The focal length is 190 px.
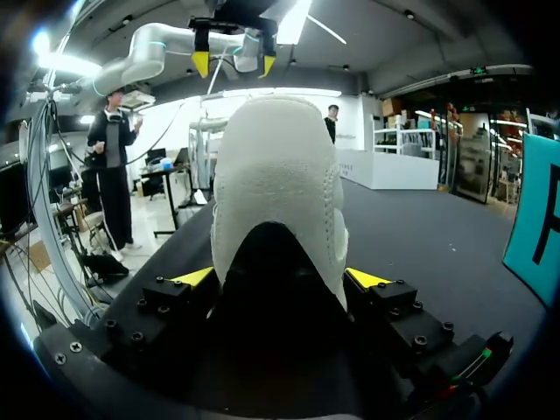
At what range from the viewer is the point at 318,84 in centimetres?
398.2

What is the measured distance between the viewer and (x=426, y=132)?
2456mm

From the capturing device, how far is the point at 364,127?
14.068 ft

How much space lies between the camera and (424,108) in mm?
3321

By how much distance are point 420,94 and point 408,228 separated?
5.132m

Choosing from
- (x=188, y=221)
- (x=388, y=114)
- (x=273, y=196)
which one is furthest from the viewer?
(x=388, y=114)

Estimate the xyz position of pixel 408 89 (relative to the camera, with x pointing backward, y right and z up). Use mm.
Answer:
(-2999, 3045, 2809)

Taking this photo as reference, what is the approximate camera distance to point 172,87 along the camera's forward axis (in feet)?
11.899

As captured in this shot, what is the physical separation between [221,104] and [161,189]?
255.0 centimetres

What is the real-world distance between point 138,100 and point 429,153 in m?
6.739

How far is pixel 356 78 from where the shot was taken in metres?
3.941

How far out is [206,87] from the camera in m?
3.769

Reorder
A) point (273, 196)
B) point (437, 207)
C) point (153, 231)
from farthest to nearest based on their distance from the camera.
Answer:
1. point (153, 231)
2. point (437, 207)
3. point (273, 196)

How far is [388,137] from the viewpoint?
4025 mm

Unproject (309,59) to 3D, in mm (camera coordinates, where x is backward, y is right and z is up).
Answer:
(-3508, 691, 3644)

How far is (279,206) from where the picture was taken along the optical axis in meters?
0.074

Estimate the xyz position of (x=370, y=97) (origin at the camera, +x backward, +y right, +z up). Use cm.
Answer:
(-409.7, 249.3, 305.1)

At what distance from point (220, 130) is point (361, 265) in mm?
2050

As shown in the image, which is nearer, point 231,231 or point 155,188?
point 231,231

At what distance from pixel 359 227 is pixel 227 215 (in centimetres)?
20.2

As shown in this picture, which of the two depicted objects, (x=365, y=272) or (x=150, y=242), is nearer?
(x=365, y=272)

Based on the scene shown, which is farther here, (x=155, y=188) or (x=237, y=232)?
(x=155, y=188)

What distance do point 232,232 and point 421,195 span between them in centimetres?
50.6
